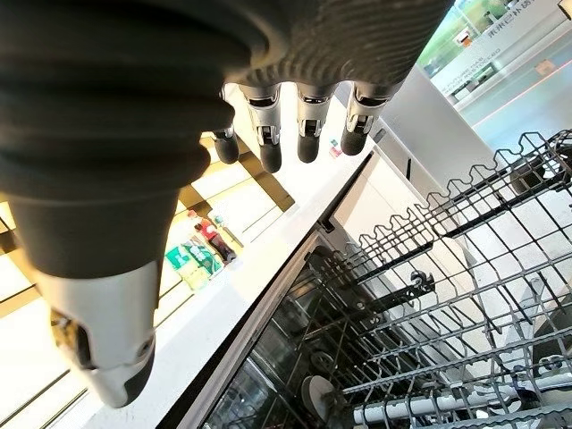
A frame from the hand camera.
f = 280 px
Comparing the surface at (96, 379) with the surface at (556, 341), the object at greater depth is the surface at (556, 341).
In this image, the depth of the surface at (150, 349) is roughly 7.7 centimeters.
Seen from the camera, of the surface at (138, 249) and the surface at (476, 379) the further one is the surface at (476, 379).
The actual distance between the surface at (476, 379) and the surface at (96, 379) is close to 28.2 centimeters.
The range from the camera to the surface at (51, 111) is 3.7 centimeters.
